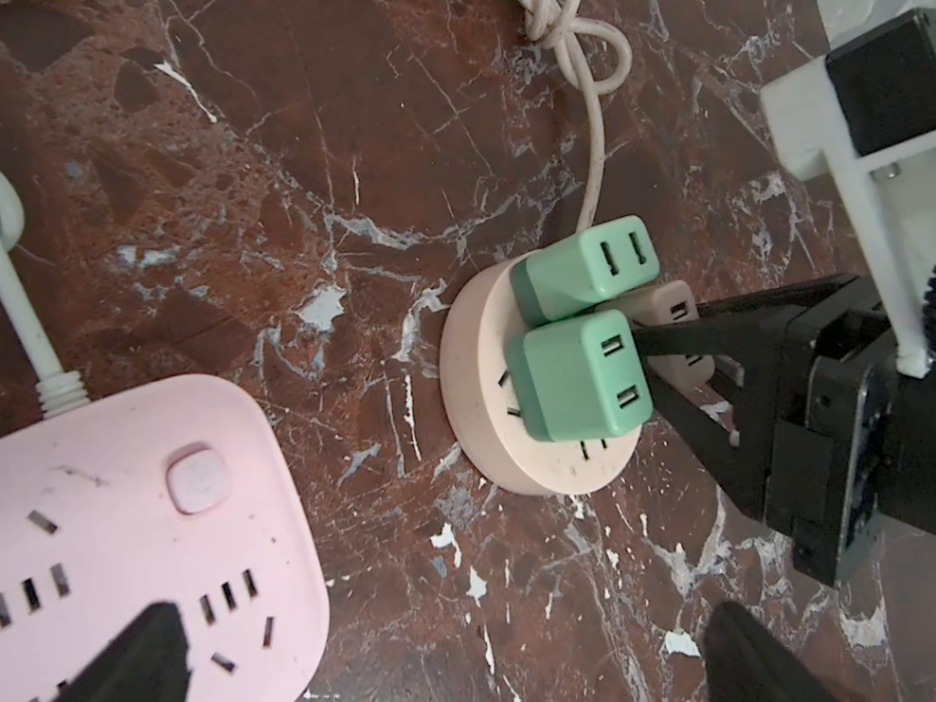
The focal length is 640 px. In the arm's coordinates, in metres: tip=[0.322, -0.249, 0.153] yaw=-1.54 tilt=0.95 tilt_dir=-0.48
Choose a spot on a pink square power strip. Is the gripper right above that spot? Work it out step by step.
Pink square power strip: pixel (96, 549)
Where the gripper would land: (220, 582)
Gap right in the picture ≈ -0.033 m
Gap up in the picture ≈ 0.009 m
Picture right, in the arm's axes = (cos(yaw), sin(yaw)) = (cos(-1.54), sin(-1.54)) = (0.031, -1.000)
Picture up, in the arm's axes = (-sin(yaw), cos(yaw)) = (1.000, 0.031)
Move = gap right · picture right + gap up · picture up = -0.033 · (0.031, -1.000) + 0.009 · (1.000, 0.031) = (0.008, 0.033) m
Goal = tip + move = (0.322, -0.249) + (0.008, 0.033) = (0.330, -0.216) m
Length of the move = √(0.008² + 0.033²) = 0.034 m
Lined up (within 0.02 m)? 0.034 ≥ 0.02, so no
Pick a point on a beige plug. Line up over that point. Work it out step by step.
Beige plug: pixel (661, 307)
Where the gripper would land: (220, 582)
Gap right in the picture ≈ 0.152 m
Gap up in the picture ≈ 0.088 m
Picture right, in the arm's axes = (cos(yaw), sin(yaw)) = (cos(-1.54), sin(-1.54)) = (0.031, -1.000)
Picture up, in the arm's axes = (-sin(yaw), cos(yaw)) = (1.000, 0.031)
Move = gap right · picture right + gap up · picture up = 0.152 · (0.031, -1.000) + 0.088 · (1.000, 0.031) = (0.093, -0.149) m
Goal = tip + move = (0.322, -0.249) + (0.093, -0.149) = (0.415, -0.398) m
Length of the move = √(0.093² + (-0.149)²) = 0.176 m
Lined up before moving (within 0.02 m)? 0.176 ≥ 0.02, so no
